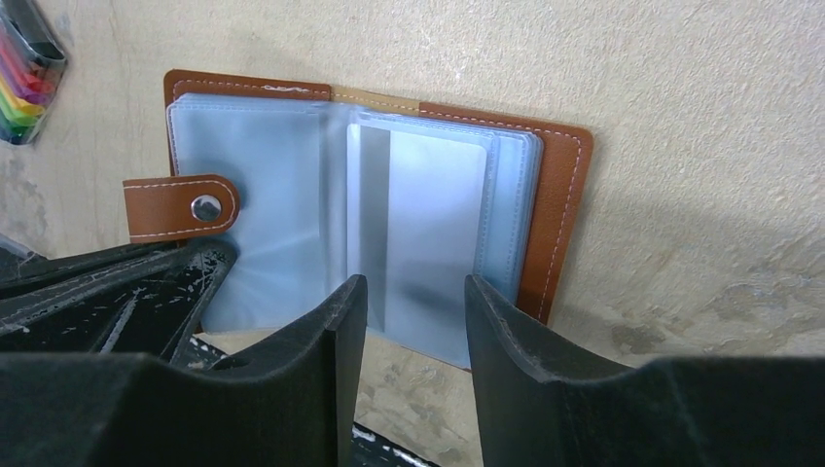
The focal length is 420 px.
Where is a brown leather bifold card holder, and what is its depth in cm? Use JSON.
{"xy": [413, 194], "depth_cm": 15.0}
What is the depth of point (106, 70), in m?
0.23
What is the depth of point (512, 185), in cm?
13.4
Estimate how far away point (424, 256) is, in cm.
15.7
